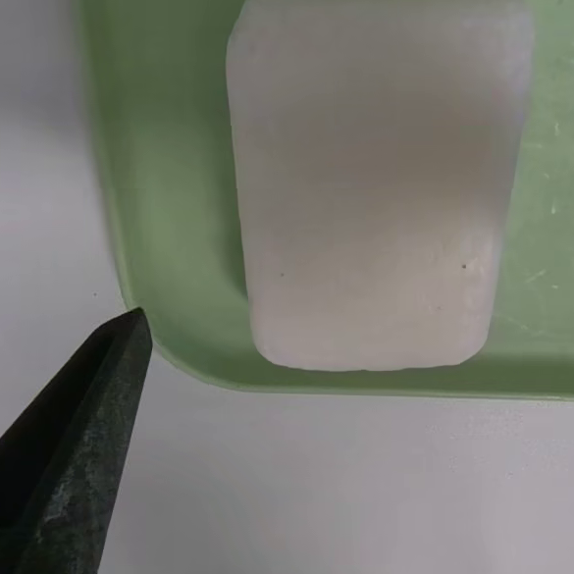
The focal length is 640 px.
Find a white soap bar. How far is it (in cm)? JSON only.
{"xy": [380, 84], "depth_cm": 12.1}
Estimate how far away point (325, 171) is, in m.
0.131
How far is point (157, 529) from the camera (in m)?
0.246
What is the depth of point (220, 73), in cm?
14.6
